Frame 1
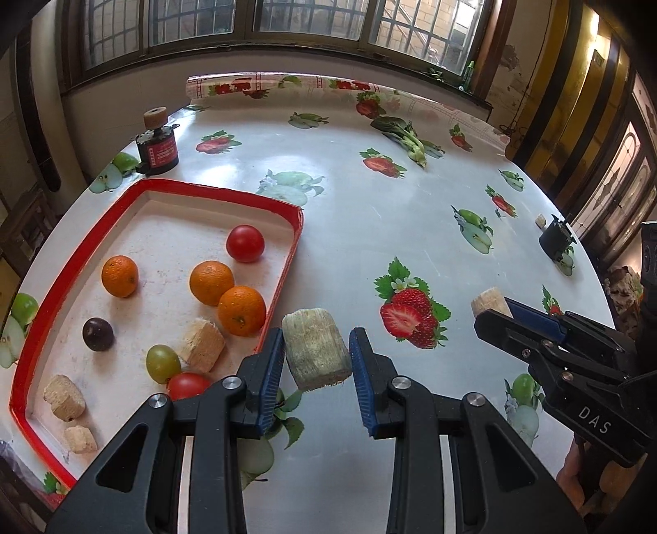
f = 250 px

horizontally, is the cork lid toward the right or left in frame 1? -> Left.
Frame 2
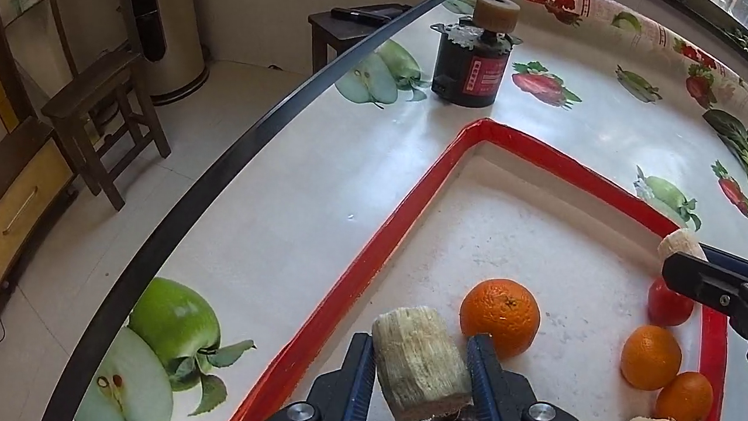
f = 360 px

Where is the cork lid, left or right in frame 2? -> Right.
